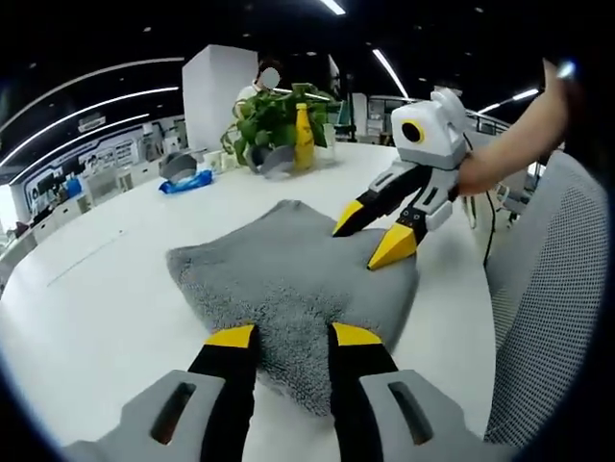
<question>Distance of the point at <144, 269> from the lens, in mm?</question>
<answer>It's roughly 207 millimeters from the lens.</answer>
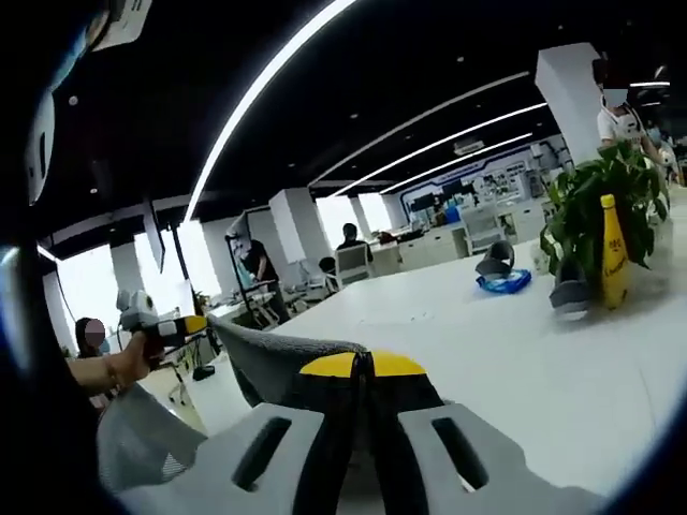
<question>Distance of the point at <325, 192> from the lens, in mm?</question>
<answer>It's roughly 5195 millimeters from the lens.</answer>
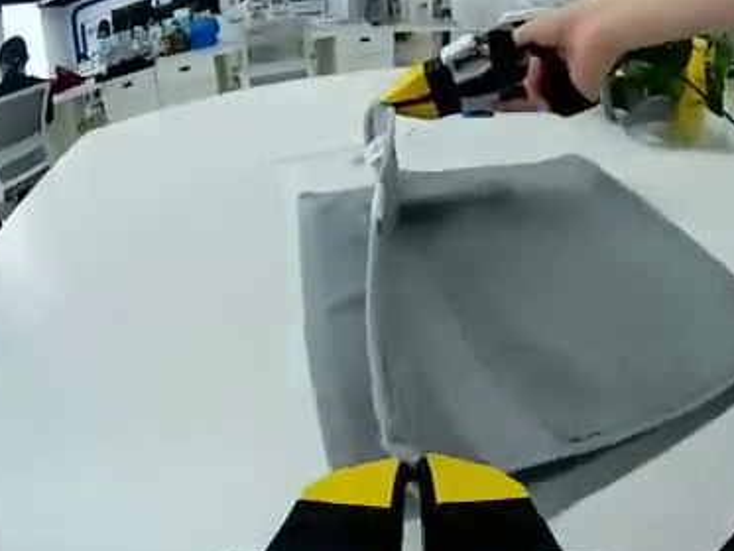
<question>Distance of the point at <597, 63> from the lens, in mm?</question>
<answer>It's roughly 242 millimeters from the lens.</answer>
